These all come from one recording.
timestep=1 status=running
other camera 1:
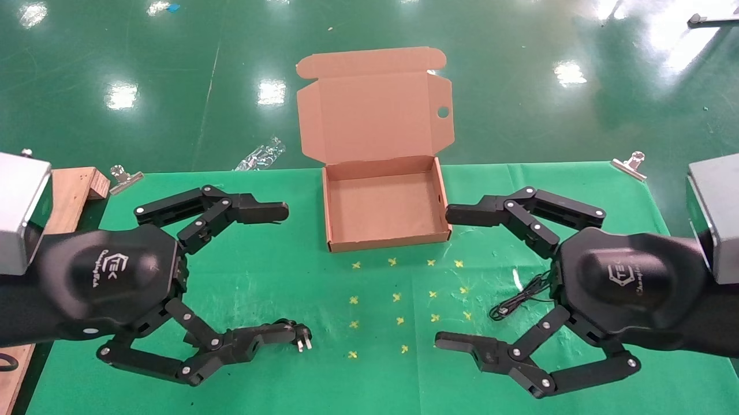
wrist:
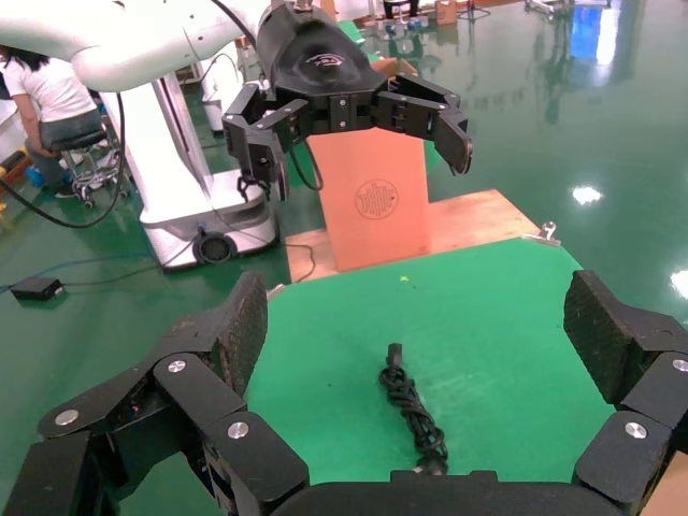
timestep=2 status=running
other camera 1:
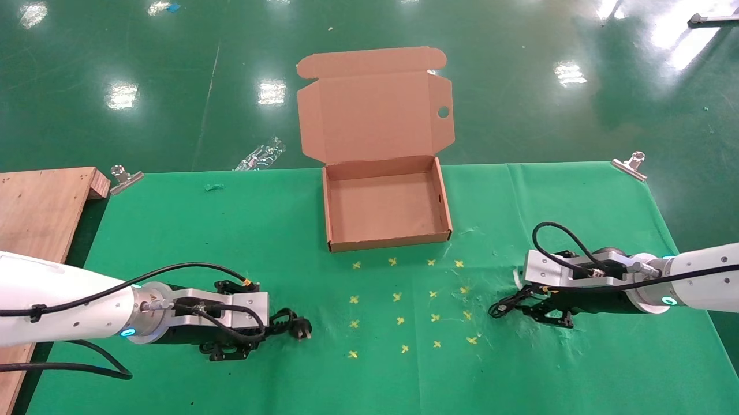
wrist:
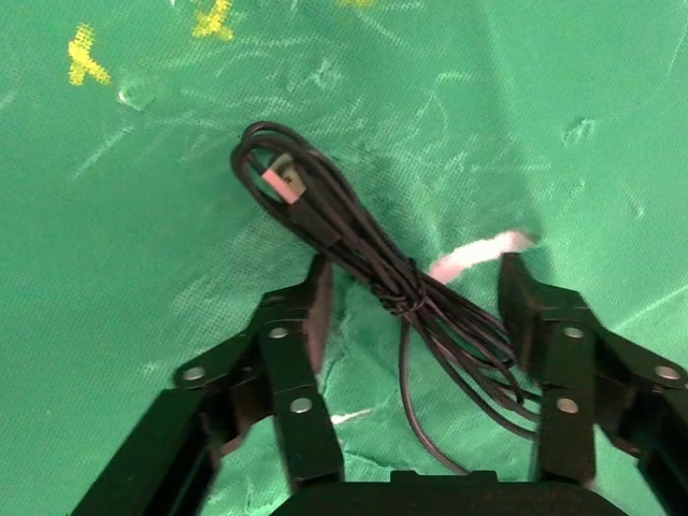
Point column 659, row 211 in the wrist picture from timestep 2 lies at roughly 17.9 cm from the camera.
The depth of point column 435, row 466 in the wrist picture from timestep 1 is 53.4 cm.
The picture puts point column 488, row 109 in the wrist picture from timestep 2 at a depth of 16.8 cm.
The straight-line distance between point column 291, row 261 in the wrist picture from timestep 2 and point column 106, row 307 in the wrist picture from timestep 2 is 6.2 cm.
